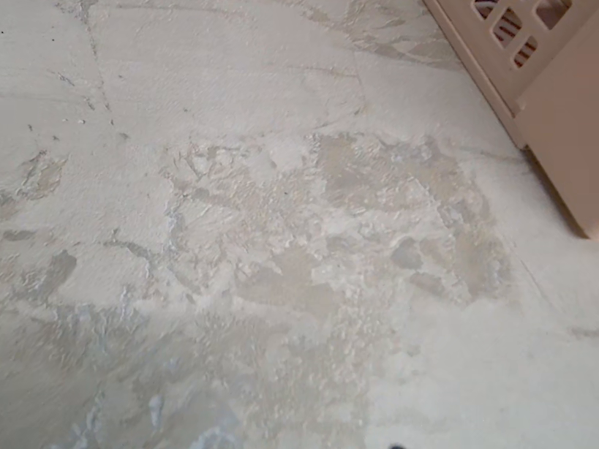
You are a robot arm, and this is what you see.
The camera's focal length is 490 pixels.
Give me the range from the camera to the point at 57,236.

17.3 cm

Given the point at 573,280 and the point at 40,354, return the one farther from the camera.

the point at 573,280

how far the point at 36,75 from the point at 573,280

24.4 cm

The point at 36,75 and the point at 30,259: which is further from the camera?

the point at 36,75

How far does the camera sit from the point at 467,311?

21.2 cm

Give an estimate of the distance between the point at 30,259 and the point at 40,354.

3.5 cm

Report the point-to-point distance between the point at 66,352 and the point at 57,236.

4.3 cm

